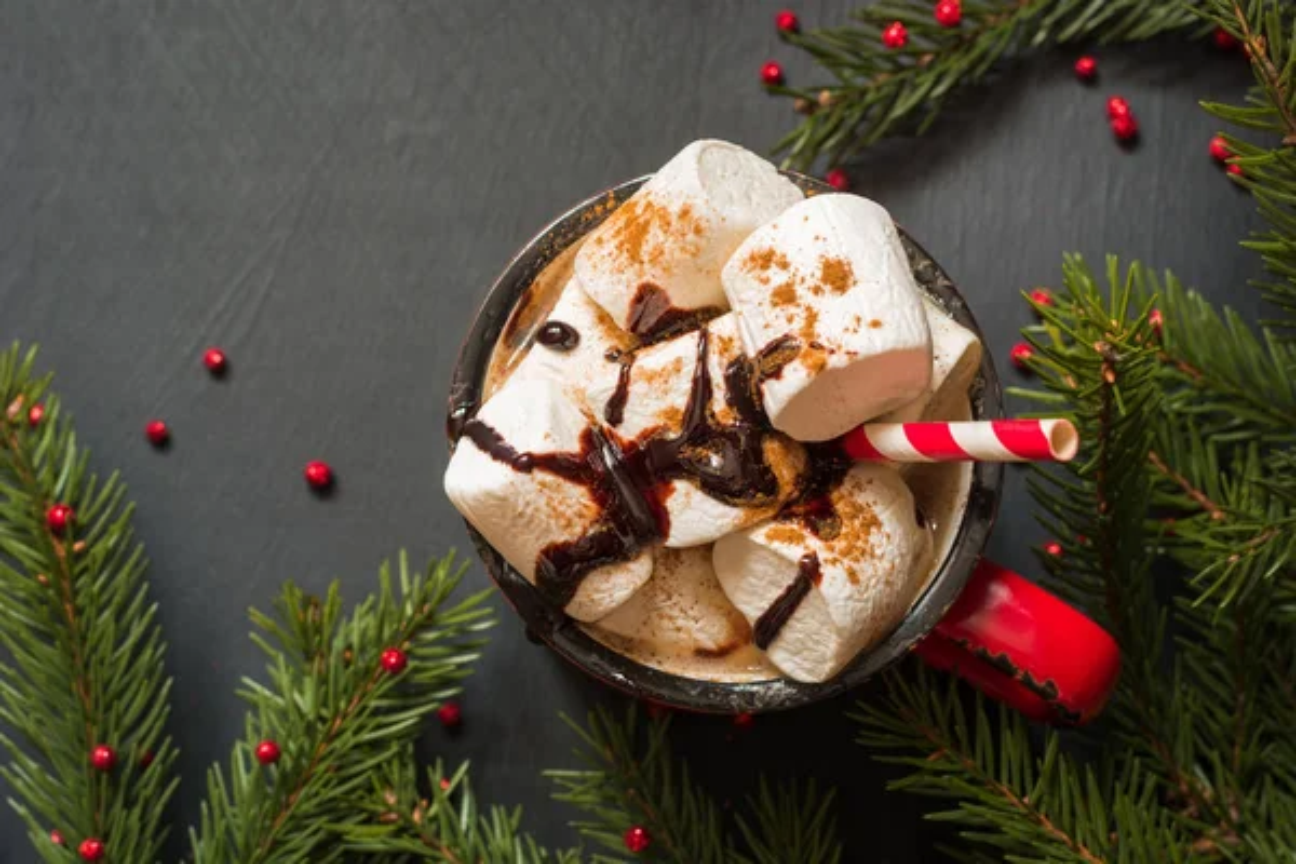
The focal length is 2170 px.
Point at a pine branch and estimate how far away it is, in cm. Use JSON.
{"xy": [1115, 500], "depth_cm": 34.4}
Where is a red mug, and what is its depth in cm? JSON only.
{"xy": [934, 627], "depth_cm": 34.3}
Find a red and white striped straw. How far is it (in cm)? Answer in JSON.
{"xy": [964, 441], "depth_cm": 30.5}
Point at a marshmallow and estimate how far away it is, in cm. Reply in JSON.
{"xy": [830, 316], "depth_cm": 31.6}
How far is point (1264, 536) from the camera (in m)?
0.33
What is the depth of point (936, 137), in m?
0.41
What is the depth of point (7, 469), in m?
0.36
